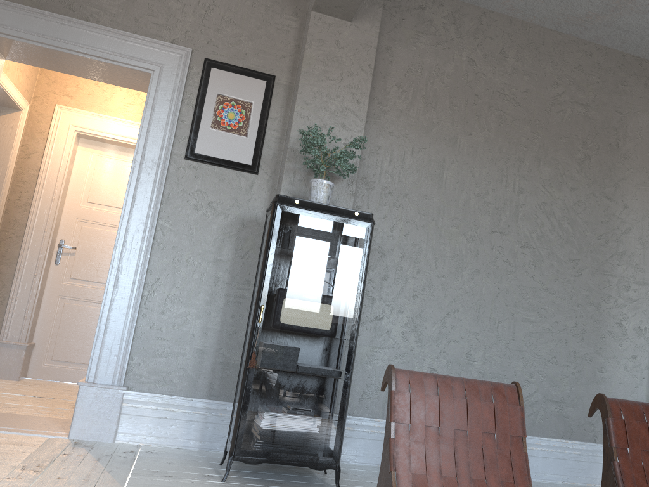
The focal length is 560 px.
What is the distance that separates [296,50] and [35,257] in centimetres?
293

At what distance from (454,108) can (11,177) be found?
3.77m

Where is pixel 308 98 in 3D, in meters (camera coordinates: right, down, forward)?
(-0.25, -0.91, 3.52)

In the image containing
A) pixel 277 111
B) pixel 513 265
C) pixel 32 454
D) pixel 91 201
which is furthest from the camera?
pixel 91 201

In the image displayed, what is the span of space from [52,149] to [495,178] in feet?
12.4

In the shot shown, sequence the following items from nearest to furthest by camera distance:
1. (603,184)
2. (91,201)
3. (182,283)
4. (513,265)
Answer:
(182,283)
(513,265)
(603,184)
(91,201)

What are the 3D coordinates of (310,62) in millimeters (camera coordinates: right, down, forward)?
(-244, -1144, 3550)

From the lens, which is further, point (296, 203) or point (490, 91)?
point (490, 91)

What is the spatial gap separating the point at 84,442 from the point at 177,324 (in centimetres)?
79

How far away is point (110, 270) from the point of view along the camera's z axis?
3.30 metres

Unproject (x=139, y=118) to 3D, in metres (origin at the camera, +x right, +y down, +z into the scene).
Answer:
(-1.93, -1.15, 5.18)

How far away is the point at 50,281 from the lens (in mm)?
4982

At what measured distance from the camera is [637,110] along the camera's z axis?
4441 mm

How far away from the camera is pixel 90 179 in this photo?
17.0 feet

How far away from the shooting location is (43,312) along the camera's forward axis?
16.2 ft

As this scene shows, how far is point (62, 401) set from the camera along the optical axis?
13.5ft

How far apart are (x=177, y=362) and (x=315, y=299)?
100 centimetres

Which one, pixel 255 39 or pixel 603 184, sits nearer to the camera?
pixel 255 39

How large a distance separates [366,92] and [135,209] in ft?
5.29

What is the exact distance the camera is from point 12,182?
4841 millimetres

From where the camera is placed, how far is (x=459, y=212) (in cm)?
393

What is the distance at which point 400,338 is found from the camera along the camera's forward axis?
371cm
